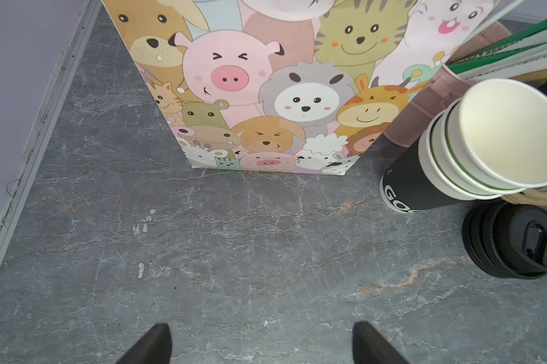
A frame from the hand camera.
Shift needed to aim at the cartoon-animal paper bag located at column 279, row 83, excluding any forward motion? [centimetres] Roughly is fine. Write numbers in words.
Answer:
Right: two centimetres and up: nine centimetres
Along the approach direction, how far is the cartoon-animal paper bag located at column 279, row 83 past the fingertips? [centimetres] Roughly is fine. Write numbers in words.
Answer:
Thirteen centimetres
